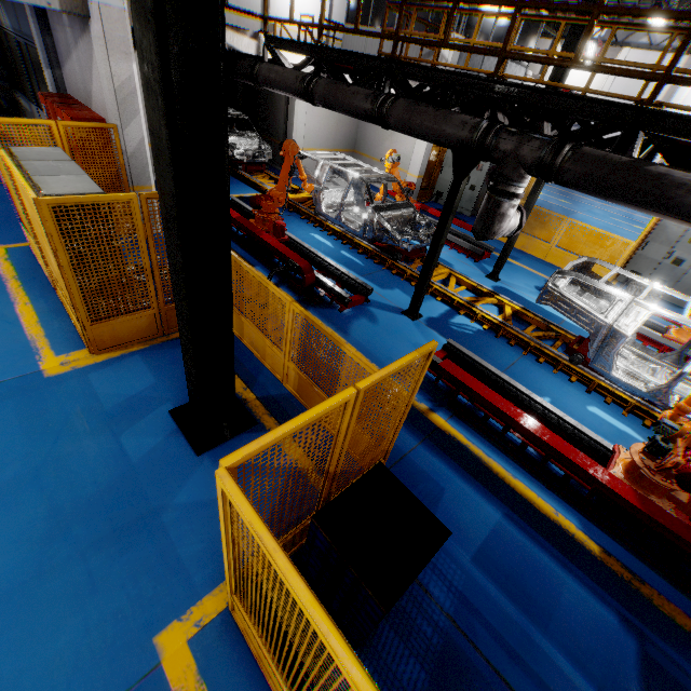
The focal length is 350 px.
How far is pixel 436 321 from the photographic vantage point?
7.61m

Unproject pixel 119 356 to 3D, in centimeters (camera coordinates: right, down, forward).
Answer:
(-339, 17, 518)

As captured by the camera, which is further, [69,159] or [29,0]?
[29,0]

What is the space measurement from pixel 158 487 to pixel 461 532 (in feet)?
11.4

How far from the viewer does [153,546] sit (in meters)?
3.37

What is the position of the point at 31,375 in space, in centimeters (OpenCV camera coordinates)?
(-422, 40, 465)

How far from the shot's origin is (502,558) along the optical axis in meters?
3.88

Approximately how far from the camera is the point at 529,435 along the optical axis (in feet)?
15.4

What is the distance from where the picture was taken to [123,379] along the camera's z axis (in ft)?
16.0

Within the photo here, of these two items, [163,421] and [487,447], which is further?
[487,447]

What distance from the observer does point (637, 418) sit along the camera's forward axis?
623 cm

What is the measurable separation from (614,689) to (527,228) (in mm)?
12228

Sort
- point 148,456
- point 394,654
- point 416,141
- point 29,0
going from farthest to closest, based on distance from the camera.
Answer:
1. point 416,141
2. point 29,0
3. point 148,456
4. point 394,654

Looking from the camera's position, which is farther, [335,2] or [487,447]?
[335,2]

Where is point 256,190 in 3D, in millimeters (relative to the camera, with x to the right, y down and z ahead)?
(-3194, -5556, 12391)

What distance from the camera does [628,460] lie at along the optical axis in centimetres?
473

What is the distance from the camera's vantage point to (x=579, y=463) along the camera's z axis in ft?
14.3

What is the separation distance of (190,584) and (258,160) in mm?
13802

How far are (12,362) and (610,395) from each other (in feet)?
32.0

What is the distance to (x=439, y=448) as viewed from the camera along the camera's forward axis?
4918 millimetres

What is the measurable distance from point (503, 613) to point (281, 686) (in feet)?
7.57

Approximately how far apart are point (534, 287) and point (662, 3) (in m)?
14.2

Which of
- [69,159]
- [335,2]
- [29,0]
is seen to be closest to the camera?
[69,159]
